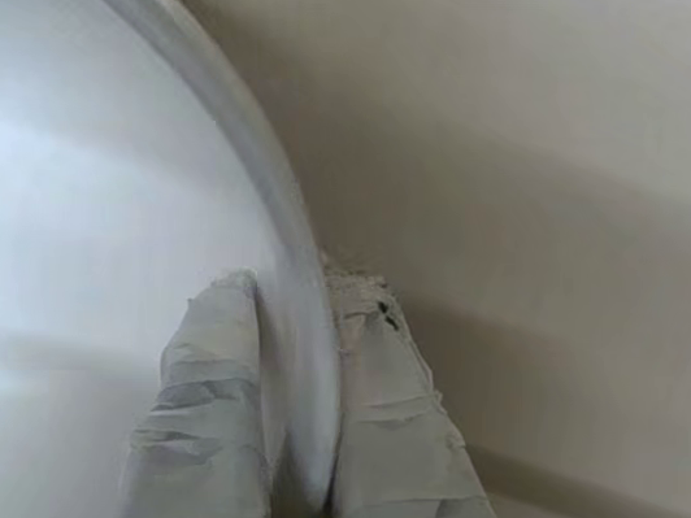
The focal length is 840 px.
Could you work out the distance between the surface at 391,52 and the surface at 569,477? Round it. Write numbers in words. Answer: Nine centimetres.
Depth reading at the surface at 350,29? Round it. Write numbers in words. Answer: Fourteen centimetres.
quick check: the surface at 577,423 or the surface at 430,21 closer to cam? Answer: The surface at 430,21.
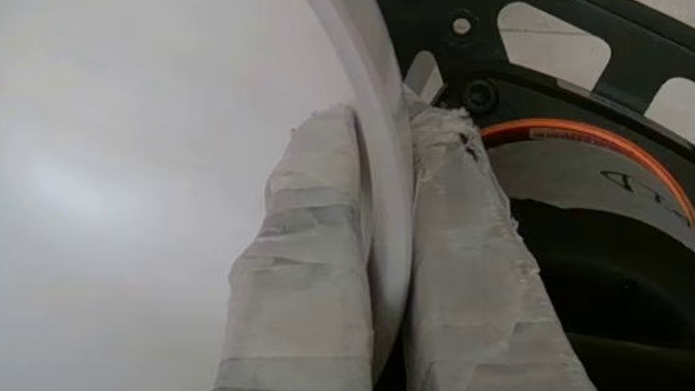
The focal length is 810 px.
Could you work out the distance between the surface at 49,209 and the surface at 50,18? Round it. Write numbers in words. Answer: Five centimetres.
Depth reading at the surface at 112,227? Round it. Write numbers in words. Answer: Twenty centimetres.
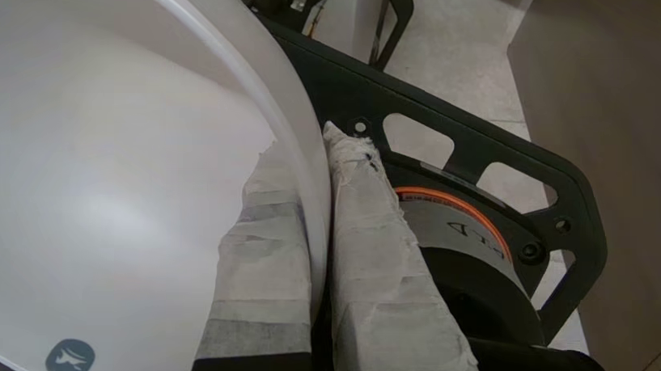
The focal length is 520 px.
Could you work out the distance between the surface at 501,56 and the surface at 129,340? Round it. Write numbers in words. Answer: One hundred six centimetres.
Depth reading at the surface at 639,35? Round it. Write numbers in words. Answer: Forty-nine centimetres.
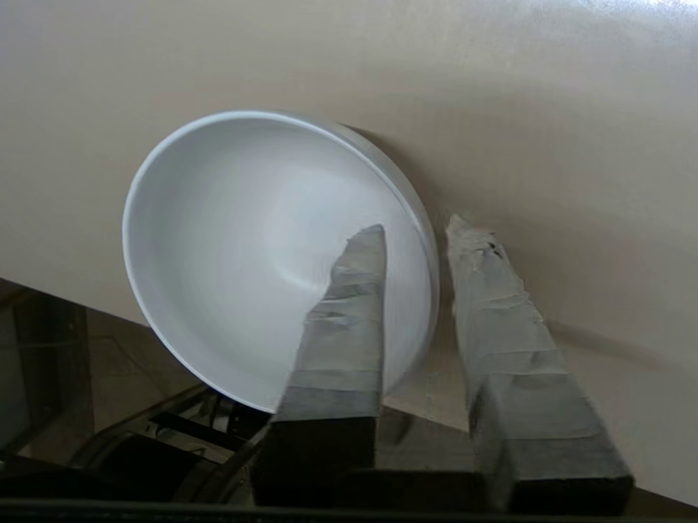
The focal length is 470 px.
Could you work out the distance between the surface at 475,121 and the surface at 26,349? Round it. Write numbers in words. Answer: One hundred sixty-five centimetres.
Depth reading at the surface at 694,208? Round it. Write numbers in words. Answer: Seventeen centimetres.
